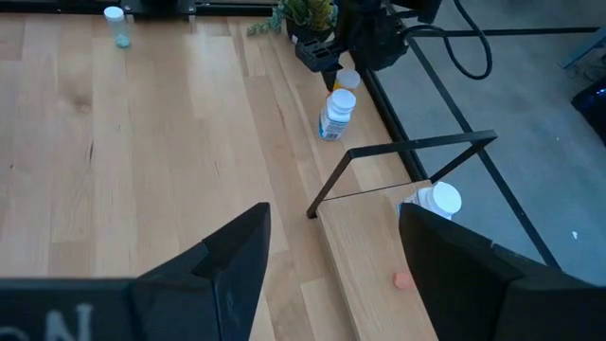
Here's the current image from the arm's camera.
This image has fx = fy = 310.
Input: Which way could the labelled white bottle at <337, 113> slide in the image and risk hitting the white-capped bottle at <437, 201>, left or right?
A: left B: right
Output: B
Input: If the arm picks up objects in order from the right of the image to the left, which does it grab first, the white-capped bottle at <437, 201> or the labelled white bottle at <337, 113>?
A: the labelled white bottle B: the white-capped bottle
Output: B
